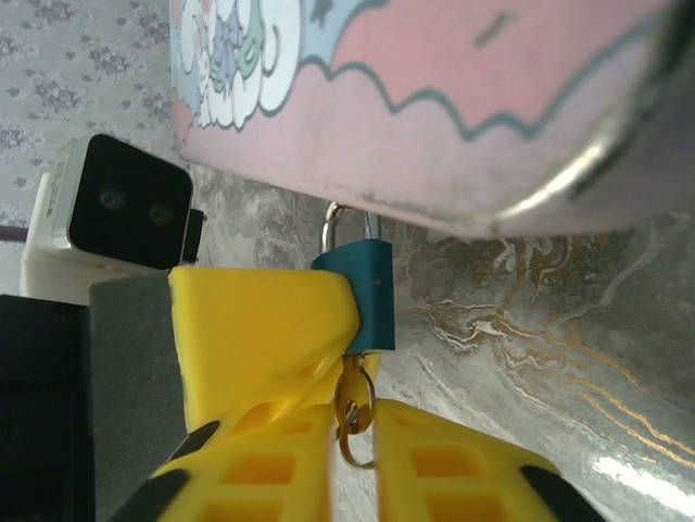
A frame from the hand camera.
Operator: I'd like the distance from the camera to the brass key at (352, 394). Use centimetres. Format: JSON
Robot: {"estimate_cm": 10.0}
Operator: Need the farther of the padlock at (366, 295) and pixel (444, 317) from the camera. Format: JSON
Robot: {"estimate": "pixel (444, 317)"}
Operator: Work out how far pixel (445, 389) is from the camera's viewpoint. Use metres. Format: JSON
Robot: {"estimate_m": 0.147}
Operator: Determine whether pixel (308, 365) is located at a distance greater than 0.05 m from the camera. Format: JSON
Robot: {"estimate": true}
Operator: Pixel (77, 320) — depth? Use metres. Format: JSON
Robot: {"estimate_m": 0.118}
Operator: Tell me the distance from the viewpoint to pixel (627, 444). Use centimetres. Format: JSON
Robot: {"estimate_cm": 9.4}
